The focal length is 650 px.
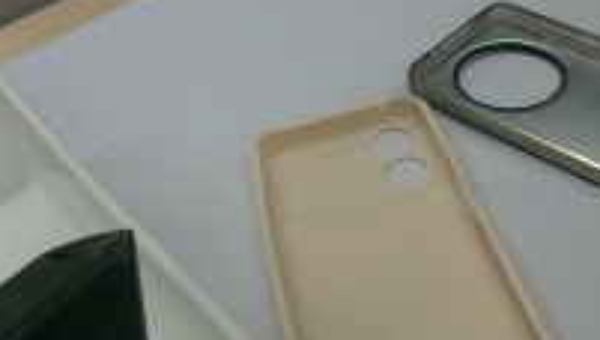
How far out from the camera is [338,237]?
0.25 meters

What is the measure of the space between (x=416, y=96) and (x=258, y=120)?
7.8 cm

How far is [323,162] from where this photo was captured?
11.38 inches

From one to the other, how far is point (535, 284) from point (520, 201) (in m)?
0.04

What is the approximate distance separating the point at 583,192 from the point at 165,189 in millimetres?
179

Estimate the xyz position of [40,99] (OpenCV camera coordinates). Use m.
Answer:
(-0.139, -0.037, 0.376)

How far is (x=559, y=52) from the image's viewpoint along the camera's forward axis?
0.31m

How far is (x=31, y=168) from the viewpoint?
1.025 feet

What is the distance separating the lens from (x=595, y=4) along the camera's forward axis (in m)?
0.34

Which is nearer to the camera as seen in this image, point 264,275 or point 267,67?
point 264,275

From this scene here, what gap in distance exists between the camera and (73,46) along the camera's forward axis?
1.359ft

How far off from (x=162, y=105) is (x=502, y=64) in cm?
17.5

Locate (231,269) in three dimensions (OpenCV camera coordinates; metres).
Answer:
(-0.026, 0.039, 0.255)

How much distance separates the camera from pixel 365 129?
0.982 feet

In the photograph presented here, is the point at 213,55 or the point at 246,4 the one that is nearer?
the point at 213,55

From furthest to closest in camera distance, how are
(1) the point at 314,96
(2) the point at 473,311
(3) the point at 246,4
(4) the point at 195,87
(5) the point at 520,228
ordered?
(3) the point at 246,4, (4) the point at 195,87, (1) the point at 314,96, (5) the point at 520,228, (2) the point at 473,311

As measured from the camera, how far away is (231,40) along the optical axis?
1.264 feet
